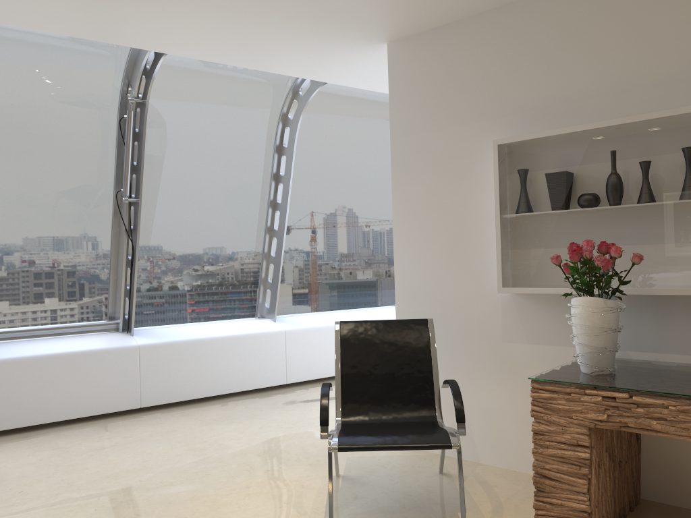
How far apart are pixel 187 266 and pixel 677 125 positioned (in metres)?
4.62

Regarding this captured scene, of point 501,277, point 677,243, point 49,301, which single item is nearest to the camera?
point 677,243

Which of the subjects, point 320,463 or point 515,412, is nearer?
point 515,412

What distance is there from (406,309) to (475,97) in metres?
1.51

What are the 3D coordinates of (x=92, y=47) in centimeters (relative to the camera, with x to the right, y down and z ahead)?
(-207, -173, 488)

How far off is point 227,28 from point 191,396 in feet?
11.3

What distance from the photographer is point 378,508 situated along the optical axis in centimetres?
322

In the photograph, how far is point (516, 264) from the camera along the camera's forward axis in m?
3.51

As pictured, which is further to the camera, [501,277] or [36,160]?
[36,160]

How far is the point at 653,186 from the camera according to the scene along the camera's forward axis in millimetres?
3021

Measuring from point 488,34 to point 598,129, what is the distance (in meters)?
1.04

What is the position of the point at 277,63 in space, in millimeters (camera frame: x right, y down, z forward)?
(-531, -1529, 4685)

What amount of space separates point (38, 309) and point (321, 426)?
11.7 ft

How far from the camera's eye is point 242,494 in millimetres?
3477

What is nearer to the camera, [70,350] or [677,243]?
[677,243]

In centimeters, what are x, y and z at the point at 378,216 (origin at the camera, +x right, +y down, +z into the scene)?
(40, -53, 740)

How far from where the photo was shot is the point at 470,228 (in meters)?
3.90

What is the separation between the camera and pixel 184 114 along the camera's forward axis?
18.7 feet

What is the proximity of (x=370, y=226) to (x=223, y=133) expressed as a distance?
7.30 ft

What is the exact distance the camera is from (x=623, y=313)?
129 inches

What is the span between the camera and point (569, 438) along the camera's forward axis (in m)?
2.71

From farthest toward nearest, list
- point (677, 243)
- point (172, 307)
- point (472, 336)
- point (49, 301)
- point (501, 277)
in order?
1. point (172, 307)
2. point (49, 301)
3. point (472, 336)
4. point (501, 277)
5. point (677, 243)

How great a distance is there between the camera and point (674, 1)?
3.10m
